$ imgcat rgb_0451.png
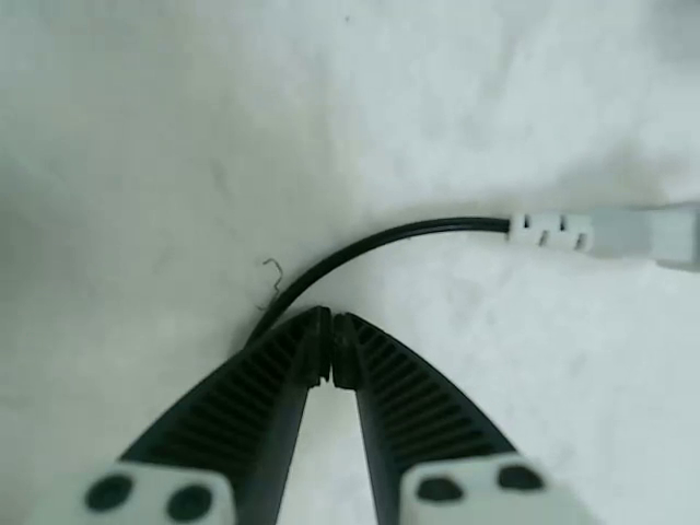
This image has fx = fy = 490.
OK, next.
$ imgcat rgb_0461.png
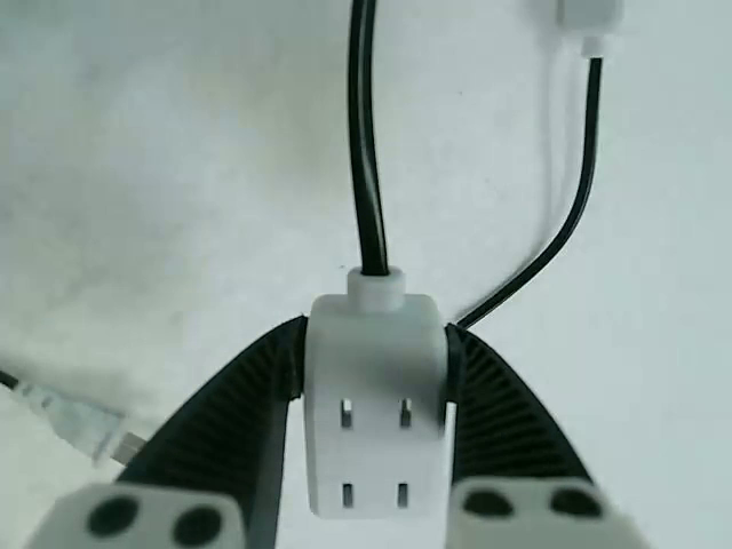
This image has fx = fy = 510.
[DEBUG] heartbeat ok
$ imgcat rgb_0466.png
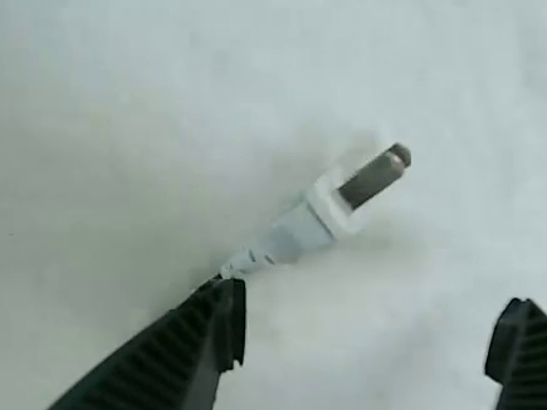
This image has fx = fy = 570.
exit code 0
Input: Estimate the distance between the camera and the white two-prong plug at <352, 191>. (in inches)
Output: About 5.0 inches
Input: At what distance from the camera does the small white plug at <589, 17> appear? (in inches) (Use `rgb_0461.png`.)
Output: About 7.4 inches
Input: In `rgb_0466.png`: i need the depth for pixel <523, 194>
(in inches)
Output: About 5.7 inches
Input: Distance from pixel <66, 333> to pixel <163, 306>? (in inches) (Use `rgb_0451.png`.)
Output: About 1.0 inches
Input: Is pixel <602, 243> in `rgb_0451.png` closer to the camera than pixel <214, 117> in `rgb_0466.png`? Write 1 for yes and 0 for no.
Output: 1
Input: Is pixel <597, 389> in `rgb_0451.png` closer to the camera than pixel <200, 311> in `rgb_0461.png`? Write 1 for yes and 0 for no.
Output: 1
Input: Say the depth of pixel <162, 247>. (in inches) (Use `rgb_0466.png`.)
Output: About 6.2 inches
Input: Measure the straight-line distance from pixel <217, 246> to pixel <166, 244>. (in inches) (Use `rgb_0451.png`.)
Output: About 0.5 inches
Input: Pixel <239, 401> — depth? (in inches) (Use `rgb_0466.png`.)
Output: About 6.7 inches
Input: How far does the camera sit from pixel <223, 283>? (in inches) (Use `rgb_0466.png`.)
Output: About 5.1 inches
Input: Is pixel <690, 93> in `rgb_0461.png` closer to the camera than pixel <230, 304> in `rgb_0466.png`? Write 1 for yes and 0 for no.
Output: 0
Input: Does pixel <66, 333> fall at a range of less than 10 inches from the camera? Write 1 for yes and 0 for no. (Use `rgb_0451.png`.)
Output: 1
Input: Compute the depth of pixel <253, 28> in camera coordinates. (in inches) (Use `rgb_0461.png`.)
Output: About 6.7 inches
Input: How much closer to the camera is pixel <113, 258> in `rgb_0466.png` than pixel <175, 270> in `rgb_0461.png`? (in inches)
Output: 1.1 inches
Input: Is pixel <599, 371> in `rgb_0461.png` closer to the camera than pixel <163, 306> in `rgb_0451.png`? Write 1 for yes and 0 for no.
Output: 0
